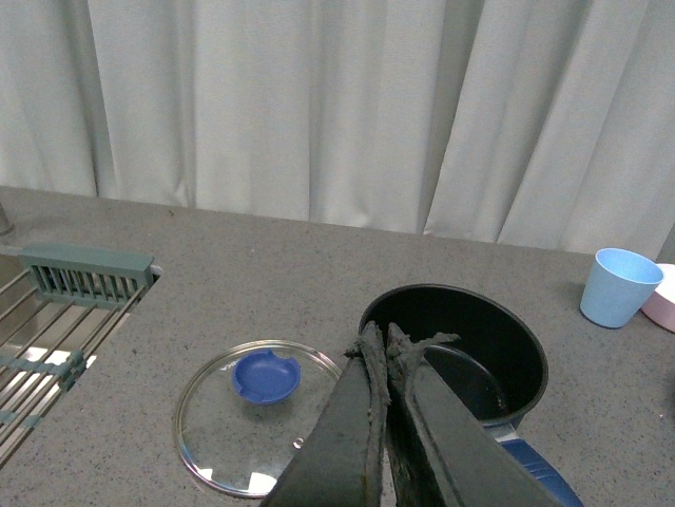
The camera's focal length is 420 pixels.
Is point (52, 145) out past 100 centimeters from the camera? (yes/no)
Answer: no
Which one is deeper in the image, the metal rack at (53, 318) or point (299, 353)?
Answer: the metal rack at (53, 318)
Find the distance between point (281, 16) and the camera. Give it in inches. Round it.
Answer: 22 inches
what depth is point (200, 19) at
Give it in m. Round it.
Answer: 0.57 meters
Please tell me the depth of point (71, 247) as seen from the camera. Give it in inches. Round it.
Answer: 24 inches
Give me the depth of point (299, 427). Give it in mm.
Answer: 392 millimeters
